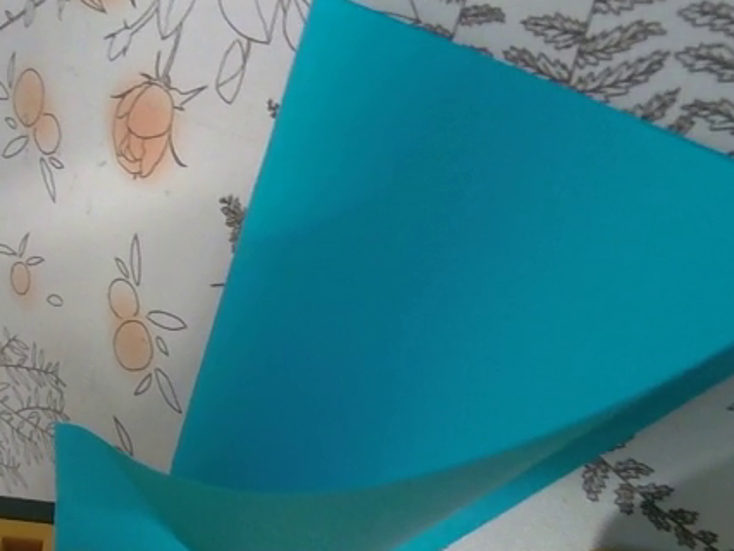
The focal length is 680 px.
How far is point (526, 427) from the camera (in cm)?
9.3
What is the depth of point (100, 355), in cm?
15.0
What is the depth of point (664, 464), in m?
0.09
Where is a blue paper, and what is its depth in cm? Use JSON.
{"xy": [493, 272], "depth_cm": 9.2}
